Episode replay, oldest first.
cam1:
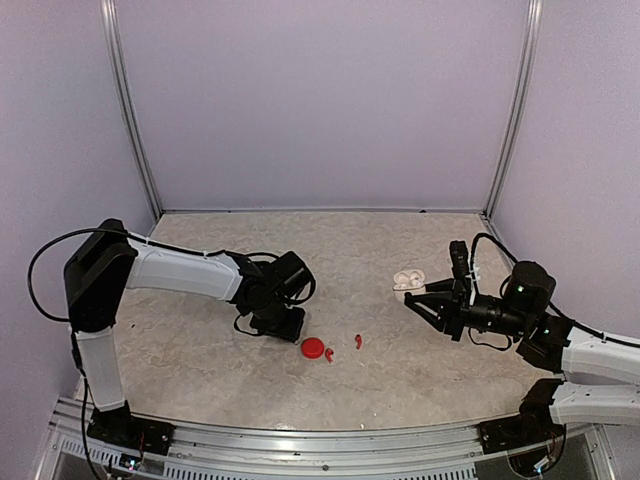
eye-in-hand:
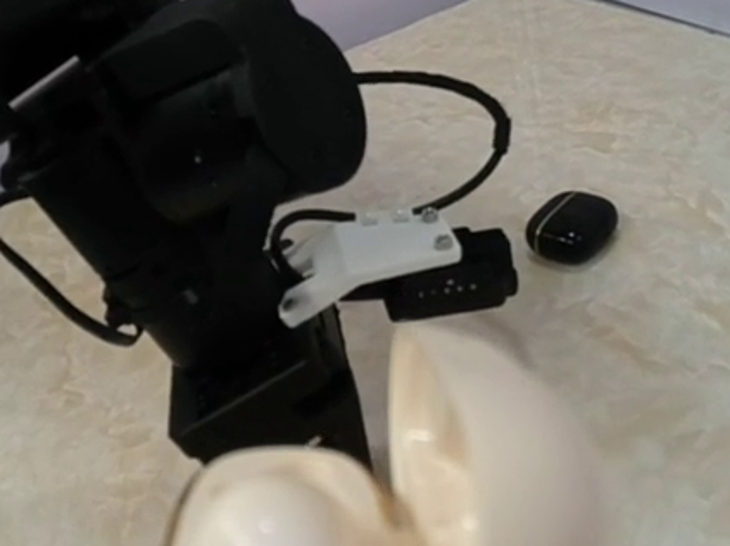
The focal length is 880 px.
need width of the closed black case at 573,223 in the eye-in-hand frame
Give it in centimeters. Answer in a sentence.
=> The width of the closed black case at 573,223 in the eye-in-hand frame is 4.8 centimeters.
